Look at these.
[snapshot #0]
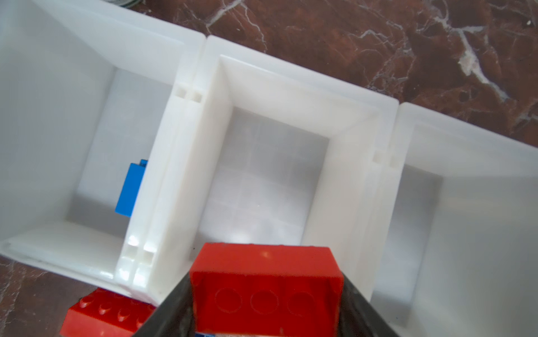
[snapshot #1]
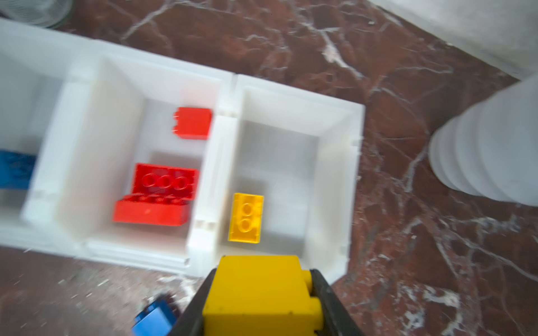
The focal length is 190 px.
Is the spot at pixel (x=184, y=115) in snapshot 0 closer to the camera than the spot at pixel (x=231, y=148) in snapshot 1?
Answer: yes
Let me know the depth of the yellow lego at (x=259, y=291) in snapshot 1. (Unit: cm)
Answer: 7.3 centimetres
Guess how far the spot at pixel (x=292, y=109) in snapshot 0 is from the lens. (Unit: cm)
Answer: 15.0 centimetres
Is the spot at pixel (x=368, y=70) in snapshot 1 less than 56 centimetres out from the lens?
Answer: yes
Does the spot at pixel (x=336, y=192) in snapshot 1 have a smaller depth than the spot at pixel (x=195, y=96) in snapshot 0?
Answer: no
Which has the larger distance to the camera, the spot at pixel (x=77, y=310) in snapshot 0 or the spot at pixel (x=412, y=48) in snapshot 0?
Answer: the spot at pixel (x=412, y=48) in snapshot 0
